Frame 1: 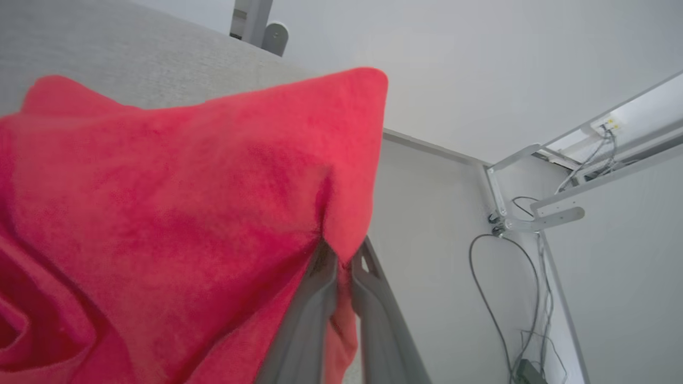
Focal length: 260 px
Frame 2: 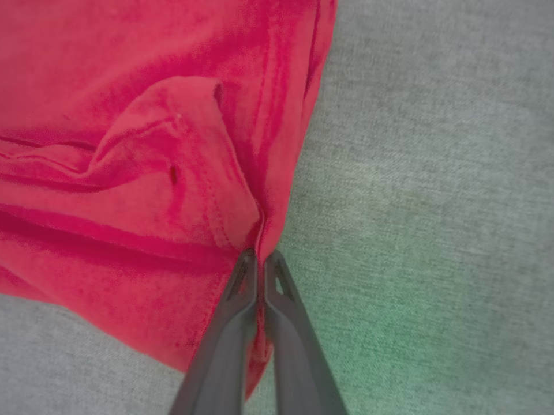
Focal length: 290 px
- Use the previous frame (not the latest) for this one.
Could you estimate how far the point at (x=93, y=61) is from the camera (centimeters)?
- 20 cm
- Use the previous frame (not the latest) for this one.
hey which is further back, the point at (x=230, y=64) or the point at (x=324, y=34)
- the point at (x=324, y=34)
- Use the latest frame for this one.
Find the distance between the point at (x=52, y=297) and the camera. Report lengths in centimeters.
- 10 cm
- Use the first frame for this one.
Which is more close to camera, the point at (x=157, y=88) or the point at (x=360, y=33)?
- the point at (x=157, y=88)
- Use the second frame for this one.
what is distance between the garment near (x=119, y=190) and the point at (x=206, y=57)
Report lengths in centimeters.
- 6 cm
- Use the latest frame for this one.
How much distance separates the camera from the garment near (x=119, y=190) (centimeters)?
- 10 cm
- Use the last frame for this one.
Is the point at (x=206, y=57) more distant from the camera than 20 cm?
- no
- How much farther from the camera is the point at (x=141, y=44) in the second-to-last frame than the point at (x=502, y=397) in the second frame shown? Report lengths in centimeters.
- 13 cm
